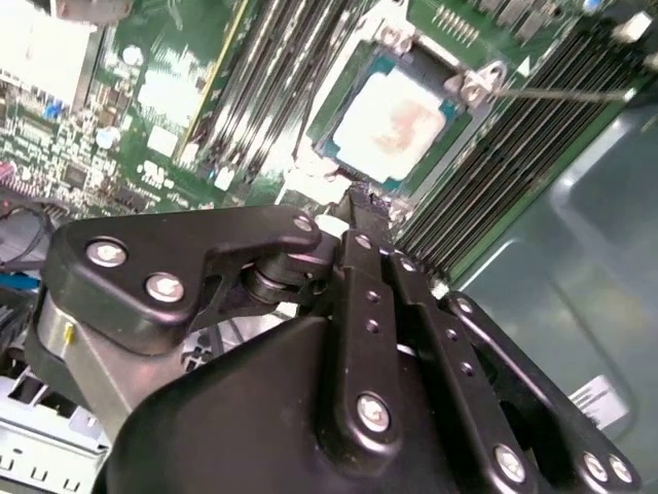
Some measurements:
pixel (544, 343) camera depth - 17.3 centimeters
pixel (481, 412) observed depth - 7.4 centimeters
measured depth of the thin metal lever at (560, 93) - 18.9 centimeters
the cpu at (388, 122) z-depth - 19.4 centimeters
closer: pixel (167, 355) or pixel (426, 193) - pixel (167, 355)
pixel (488, 186) camera distance - 21.6 centimeters
